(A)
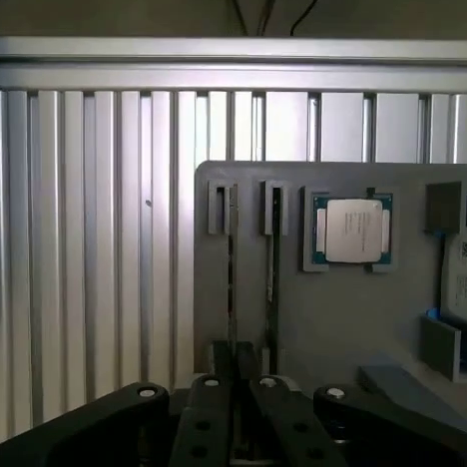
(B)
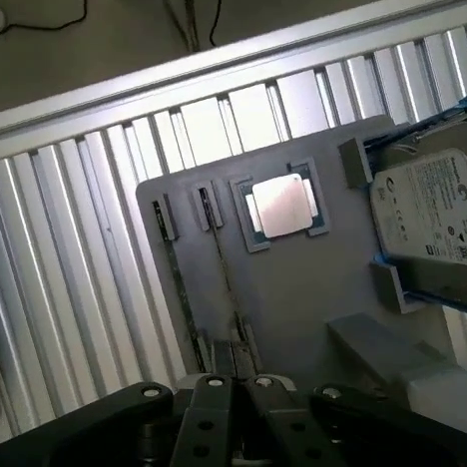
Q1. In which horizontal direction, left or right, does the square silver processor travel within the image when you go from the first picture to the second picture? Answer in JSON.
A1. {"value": "left"}

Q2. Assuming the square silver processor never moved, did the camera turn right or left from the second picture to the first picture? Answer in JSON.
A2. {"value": "left"}

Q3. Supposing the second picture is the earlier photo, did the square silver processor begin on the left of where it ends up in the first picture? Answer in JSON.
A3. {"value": "yes"}

